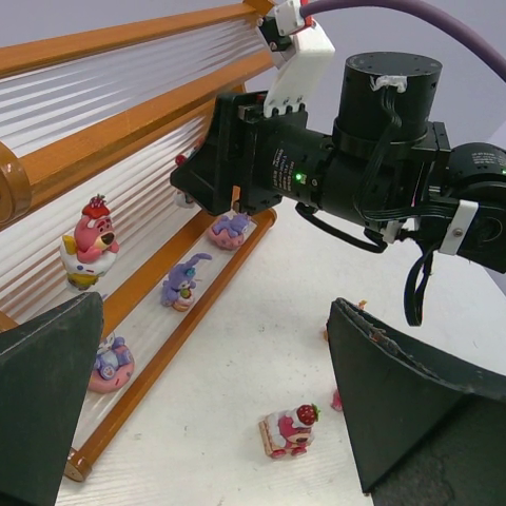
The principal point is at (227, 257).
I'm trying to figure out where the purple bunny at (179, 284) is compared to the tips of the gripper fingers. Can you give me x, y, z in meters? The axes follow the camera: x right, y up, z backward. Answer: -0.054, -0.015, -0.364
